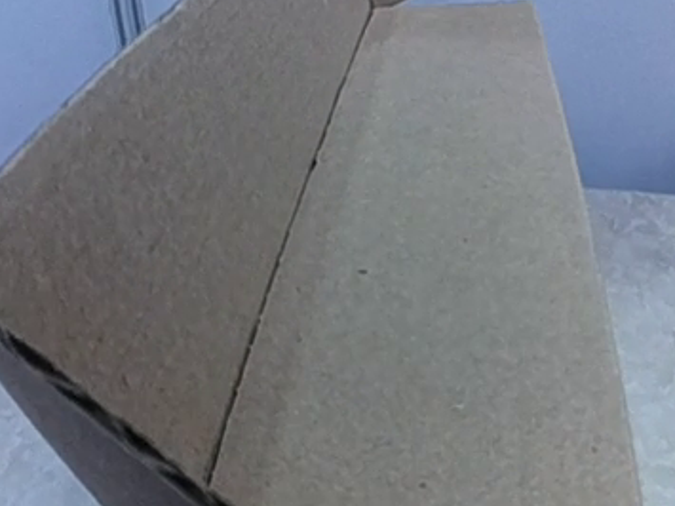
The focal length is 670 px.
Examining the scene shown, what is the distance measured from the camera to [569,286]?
0.082 m

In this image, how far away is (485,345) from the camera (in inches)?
3.07

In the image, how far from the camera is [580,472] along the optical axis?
0.062m

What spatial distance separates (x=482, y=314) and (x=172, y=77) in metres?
0.049

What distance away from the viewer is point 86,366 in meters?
0.059

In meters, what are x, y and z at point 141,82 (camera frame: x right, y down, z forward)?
(-0.023, -0.020, 0.074)

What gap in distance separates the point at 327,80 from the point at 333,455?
0.277 ft

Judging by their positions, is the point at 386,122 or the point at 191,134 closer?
the point at 191,134

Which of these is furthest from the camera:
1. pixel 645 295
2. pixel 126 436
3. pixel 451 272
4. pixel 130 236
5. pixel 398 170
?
pixel 645 295

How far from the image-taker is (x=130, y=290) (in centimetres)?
6.7

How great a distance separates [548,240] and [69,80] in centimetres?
70.4

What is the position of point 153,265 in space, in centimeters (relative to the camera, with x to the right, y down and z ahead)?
(-2.0, 0.1, 7.1)

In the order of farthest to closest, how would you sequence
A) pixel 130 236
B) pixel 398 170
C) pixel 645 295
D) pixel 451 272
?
pixel 645 295, pixel 398 170, pixel 451 272, pixel 130 236

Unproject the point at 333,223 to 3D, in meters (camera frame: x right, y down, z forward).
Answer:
(-0.001, -0.004, 0.103)

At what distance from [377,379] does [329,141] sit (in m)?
0.058

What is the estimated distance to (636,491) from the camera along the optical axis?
0.192ft

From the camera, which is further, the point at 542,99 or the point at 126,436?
the point at 542,99

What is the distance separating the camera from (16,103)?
0.621 metres

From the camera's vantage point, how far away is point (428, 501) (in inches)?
2.49

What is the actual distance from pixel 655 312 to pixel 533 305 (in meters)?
0.355

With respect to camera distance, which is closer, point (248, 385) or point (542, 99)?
point (248, 385)

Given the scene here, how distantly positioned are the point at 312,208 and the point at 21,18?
64.1cm

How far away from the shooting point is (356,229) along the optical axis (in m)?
0.100
